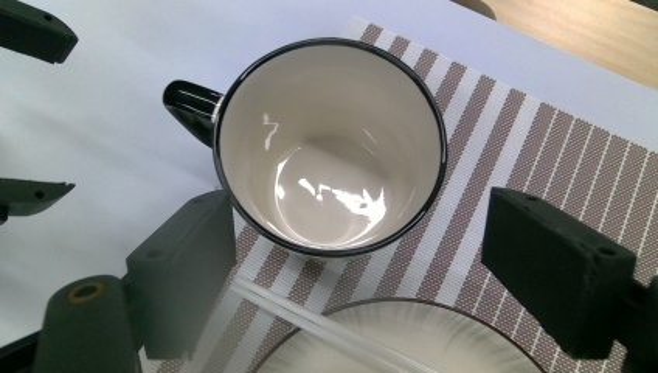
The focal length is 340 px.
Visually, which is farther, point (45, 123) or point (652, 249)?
point (45, 123)

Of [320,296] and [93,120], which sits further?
[93,120]

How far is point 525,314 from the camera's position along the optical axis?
0.657 ft

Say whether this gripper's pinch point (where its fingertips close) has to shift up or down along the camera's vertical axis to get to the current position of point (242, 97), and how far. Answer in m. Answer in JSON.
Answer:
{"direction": "up", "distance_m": 0.045}

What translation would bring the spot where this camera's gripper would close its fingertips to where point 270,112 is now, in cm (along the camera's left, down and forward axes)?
(3.7, -4.5, 5.5)

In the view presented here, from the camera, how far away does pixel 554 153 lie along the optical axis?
226mm

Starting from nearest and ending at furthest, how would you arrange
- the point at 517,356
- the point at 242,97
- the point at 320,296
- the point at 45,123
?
the point at 242,97 < the point at 517,356 < the point at 320,296 < the point at 45,123

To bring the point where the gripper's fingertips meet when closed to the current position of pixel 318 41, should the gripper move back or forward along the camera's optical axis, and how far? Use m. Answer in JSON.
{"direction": "forward", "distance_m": 0.024}

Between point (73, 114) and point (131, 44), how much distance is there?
6.6 centimetres

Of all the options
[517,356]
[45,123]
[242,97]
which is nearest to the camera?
[242,97]

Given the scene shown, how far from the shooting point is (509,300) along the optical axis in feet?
0.66

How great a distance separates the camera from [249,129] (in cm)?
15.6

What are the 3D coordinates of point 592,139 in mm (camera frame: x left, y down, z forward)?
(-181, -33, 229)

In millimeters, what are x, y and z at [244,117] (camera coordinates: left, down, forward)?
(36, -30, 146)

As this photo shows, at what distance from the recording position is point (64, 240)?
8.43 inches

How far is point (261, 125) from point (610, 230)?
22.6 centimetres

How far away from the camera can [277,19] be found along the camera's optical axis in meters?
0.26

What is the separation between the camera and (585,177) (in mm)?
221

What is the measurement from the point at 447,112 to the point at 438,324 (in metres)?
0.14

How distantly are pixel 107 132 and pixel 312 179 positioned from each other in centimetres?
14.7

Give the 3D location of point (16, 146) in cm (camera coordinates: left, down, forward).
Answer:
(21.5, -2.8, 23.1)

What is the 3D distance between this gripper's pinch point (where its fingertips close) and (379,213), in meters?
0.11

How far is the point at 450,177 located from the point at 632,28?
0.721 feet

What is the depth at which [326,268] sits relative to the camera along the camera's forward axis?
207 mm

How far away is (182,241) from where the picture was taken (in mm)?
69

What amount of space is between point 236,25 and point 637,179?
30.0 centimetres

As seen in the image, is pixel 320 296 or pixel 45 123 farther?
pixel 45 123
